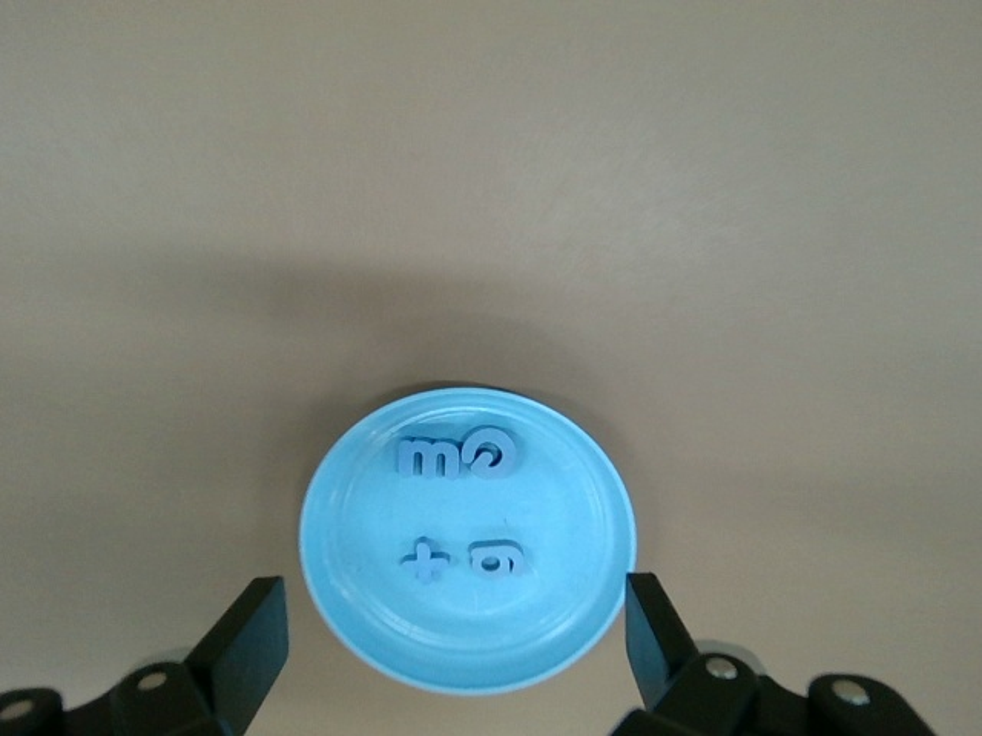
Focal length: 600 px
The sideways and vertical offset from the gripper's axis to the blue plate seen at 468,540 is 0.3 cm left and 6.7 cm down.
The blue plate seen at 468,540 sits 20.5 cm from the gripper's fingertips.
